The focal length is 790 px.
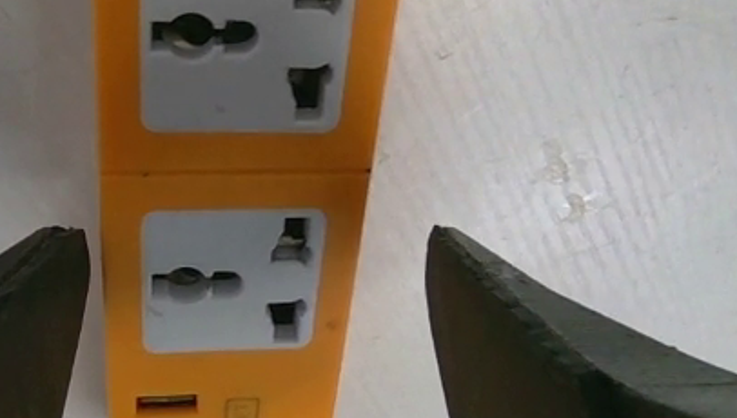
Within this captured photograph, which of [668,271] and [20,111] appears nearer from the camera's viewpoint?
[20,111]

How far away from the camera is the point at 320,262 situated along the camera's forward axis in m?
0.149

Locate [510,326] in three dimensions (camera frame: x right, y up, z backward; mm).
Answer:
(17, -14, -101)

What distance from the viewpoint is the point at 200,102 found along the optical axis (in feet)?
0.413

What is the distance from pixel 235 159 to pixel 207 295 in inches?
1.18

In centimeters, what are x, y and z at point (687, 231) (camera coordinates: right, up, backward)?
(7.6, -0.5, -20.3)

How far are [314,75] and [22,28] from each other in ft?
0.196

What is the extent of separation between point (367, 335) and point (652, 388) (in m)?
0.127

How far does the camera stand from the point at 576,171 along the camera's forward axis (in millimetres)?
187

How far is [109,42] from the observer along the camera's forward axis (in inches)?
4.60

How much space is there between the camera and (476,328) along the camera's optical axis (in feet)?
0.387

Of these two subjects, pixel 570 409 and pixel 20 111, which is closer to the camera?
pixel 570 409

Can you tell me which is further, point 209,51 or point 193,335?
point 193,335

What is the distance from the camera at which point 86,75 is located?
15.0 centimetres

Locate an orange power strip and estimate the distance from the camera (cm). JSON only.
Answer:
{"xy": [244, 159], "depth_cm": 13.3}

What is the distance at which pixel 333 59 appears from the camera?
12.7 centimetres

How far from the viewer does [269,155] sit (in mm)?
134

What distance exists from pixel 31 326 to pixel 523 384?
0.069m
